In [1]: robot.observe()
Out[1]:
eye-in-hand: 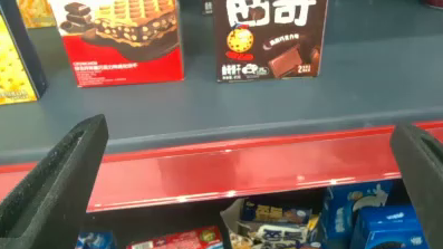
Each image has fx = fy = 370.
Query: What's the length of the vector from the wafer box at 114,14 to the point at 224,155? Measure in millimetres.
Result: 147 mm
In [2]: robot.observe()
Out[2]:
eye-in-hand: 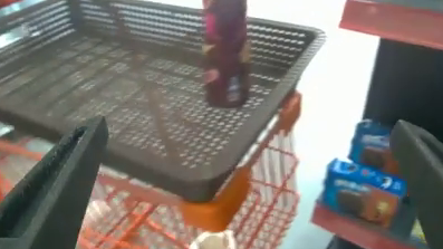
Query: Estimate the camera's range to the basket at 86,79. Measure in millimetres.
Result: 617 mm
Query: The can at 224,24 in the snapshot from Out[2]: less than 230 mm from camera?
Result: no
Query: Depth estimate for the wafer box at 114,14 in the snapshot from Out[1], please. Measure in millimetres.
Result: 299 mm
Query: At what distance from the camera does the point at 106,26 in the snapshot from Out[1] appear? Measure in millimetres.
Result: 304 mm
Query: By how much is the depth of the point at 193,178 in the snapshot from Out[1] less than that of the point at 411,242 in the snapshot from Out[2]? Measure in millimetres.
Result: 371 mm
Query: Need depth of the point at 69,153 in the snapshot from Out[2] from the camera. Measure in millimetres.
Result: 106 mm
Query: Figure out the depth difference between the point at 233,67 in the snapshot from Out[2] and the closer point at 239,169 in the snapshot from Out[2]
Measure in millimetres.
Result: 71 mm
